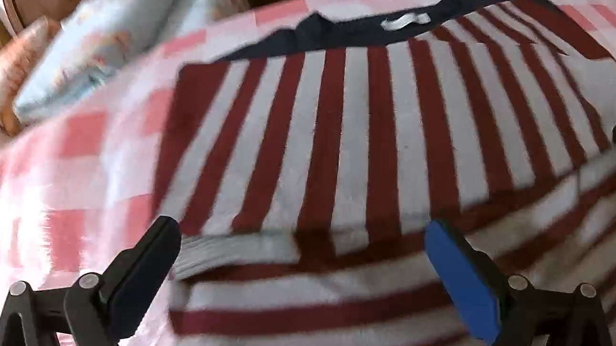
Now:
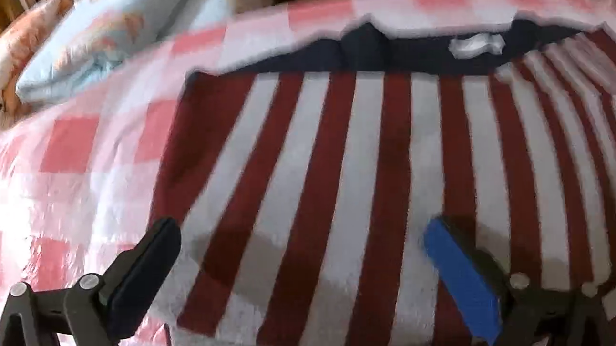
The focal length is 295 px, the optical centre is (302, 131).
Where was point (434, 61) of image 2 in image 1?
[366, 35]
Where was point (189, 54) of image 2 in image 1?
[177, 55]
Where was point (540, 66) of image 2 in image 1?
[459, 27]
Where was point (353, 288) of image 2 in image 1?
[300, 190]
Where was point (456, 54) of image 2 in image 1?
[387, 27]
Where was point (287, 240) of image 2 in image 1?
[253, 164]
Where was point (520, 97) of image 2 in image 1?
[436, 52]
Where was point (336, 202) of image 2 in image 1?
[287, 135]
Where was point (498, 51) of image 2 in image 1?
[424, 20]
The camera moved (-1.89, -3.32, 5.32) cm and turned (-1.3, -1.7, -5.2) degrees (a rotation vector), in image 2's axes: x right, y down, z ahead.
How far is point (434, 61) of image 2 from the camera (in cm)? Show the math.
In image 1: (366, 35)
Lens distortion: too large to triangulate
Estimated depth: about 17.4 cm
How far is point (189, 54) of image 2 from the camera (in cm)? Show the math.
In image 1: (177, 55)
Lens distortion: too large to triangulate
Estimated depth: about 24.1 cm
